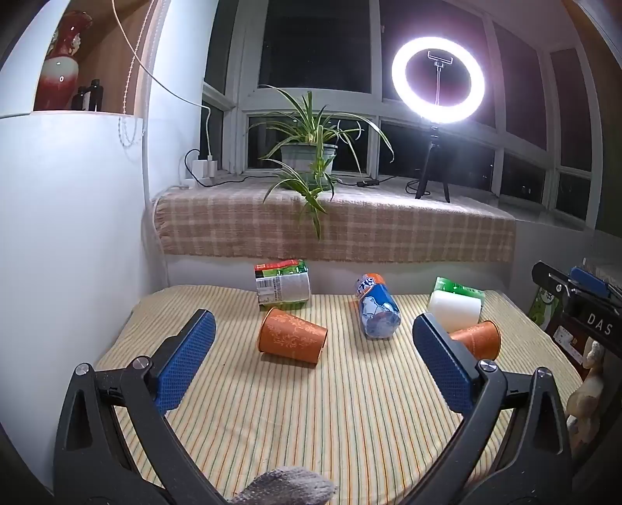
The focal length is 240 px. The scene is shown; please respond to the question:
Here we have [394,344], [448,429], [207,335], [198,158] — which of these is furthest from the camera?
[198,158]

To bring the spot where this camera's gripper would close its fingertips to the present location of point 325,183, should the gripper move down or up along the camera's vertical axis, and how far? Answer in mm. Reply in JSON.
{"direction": "up", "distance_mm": 150}

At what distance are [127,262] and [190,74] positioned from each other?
0.58 m

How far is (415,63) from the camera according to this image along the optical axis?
1.540 feet

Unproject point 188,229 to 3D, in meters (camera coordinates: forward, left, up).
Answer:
(0.486, 0.276, 0.037)

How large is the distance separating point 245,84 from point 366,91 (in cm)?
62.8

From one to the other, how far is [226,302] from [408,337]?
353mm

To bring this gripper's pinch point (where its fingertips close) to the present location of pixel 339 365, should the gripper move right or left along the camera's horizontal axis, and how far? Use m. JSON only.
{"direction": "right", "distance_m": 0.041}

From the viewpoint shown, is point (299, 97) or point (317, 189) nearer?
point (317, 189)

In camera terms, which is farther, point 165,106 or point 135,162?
point 165,106

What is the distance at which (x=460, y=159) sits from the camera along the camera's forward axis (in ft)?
3.90

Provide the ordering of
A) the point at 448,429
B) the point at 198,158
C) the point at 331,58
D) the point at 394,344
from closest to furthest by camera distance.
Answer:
the point at 448,429 → the point at 394,344 → the point at 198,158 → the point at 331,58

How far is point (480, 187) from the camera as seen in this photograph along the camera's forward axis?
1.24 meters

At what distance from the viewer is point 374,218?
48.3 cm

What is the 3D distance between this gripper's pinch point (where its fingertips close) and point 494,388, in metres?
0.10

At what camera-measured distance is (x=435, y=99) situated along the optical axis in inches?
19.24

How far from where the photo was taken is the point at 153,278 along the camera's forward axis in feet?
1.64

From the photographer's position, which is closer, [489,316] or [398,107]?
[489,316]

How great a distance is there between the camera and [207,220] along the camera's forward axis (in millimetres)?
479

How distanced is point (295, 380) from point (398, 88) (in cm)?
70.0

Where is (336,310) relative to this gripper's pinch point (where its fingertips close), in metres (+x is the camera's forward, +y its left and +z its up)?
(0.319, -0.048, -0.089)

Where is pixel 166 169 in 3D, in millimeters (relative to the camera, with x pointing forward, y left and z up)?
(526, 383, 203)

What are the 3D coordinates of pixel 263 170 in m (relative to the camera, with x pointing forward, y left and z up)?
(1.202, 0.255, 0.400)

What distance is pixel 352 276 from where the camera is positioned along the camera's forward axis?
530 millimetres

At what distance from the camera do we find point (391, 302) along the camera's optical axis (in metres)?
0.37

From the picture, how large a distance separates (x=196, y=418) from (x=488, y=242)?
0.71 metres

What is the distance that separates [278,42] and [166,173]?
1025mm
